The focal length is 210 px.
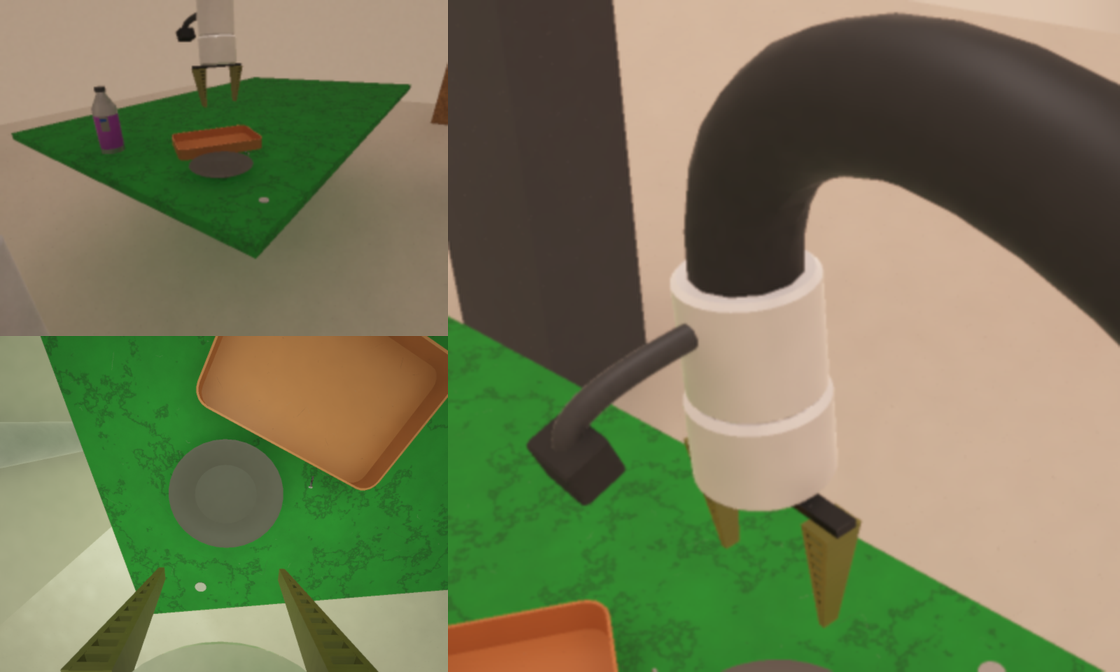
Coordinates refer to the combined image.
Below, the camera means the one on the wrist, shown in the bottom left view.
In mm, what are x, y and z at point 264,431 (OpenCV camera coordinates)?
(52, -93, 273)

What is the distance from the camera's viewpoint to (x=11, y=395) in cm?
52.9

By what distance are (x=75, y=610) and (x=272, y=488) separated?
1579 mm

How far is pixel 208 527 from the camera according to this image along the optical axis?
1.046 ft

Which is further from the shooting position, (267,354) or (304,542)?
(304,542)

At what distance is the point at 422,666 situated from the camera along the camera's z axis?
4.606 ft

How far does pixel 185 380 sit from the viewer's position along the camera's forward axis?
0.258 metres

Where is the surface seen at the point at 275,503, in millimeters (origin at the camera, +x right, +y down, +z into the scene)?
(72, 0, 295)

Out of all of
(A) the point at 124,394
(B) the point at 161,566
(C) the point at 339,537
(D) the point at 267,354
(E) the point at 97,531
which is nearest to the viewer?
(D) the point at 267,354

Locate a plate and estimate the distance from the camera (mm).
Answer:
(225, 493), 304 mm

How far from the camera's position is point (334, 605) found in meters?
1.242

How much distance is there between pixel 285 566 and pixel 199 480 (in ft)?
0.651

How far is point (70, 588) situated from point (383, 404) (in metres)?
1.612

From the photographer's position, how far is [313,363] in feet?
0.802

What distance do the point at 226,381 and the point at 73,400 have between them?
7.69 inches

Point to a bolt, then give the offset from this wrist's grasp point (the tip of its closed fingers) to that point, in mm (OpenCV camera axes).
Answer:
[312, 481], offset (123, -83, 135)

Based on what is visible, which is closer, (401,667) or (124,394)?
(124,394)

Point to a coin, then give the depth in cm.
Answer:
(200,586), 37.0 cm

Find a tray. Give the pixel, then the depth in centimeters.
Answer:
[329,396], 25.6 centimeters

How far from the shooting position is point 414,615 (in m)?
1.249

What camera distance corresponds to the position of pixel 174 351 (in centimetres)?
24.7
